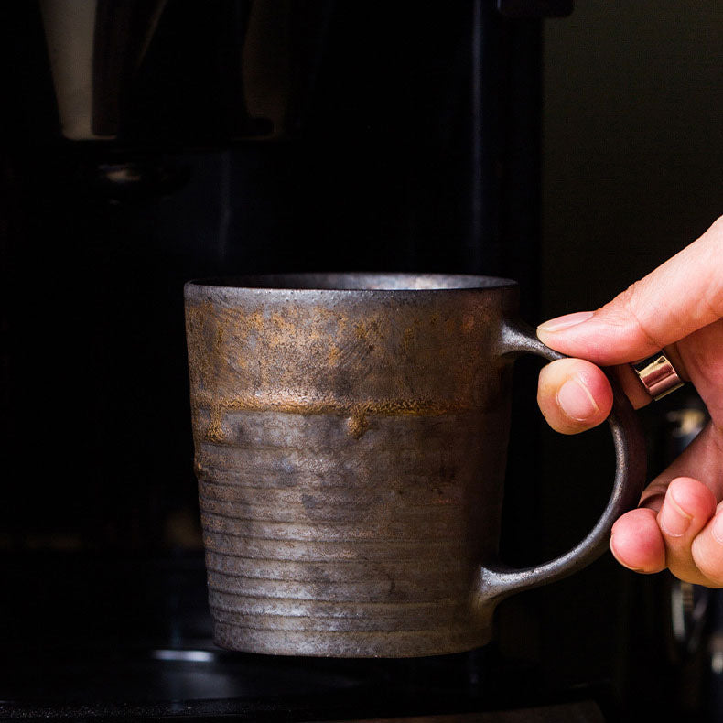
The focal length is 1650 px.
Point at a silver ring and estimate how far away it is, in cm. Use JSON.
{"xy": [657, 375], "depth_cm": 42.9}
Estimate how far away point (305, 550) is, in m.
0.405
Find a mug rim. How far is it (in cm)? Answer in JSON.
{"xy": [352, 283], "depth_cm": 45.9}
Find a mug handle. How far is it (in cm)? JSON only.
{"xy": [620, 495], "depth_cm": 39.8}
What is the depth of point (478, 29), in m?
0.452
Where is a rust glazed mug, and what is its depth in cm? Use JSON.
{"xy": [364, 460], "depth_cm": 39.9}
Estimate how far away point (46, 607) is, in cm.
49.8
